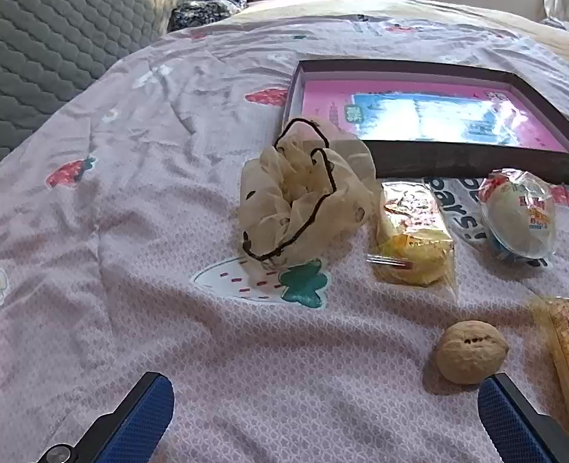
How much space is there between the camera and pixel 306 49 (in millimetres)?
565

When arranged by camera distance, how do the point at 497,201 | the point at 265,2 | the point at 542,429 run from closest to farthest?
the point at 542,429, the point at 497,201, the point at 265,2

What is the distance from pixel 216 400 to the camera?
15.3 centimetres

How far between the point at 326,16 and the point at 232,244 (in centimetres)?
79.7

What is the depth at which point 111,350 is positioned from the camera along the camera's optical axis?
177mm

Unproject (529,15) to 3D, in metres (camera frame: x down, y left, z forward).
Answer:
(-1.831, -1.859, 2.059)

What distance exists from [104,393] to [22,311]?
0.113 meters

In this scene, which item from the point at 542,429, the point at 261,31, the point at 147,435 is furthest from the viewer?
the point at 261,31

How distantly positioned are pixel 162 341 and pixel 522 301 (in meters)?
0.194

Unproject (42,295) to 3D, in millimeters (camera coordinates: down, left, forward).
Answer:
(39, 174, 215)

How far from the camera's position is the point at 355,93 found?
420 millimetres

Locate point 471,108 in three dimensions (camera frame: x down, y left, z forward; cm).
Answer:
(-15.2, -21.7, 37.7)

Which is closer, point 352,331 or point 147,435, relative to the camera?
point 147,435

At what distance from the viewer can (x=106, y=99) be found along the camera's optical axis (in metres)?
0.506

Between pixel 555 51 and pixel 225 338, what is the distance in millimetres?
1091

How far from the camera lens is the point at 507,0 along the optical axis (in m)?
2.044

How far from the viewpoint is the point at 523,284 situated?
0.181 metres

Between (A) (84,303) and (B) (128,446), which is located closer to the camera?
(B) (128,446)

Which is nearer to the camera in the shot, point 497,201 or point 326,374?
point 326,374

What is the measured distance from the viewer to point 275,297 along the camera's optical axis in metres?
0.200

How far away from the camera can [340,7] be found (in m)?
1.079

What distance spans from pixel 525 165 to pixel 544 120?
146 mm

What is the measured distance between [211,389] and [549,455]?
142 millimetres
